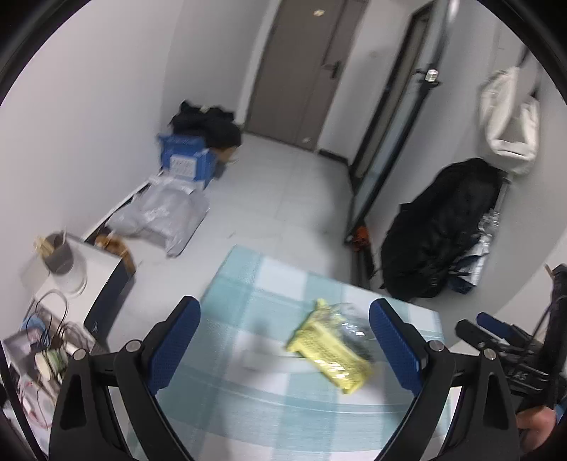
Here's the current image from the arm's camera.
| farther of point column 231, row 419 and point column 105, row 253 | point column 105, row 253 |
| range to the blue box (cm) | 102 |
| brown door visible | 1 |
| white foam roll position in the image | no white foam roll visible |
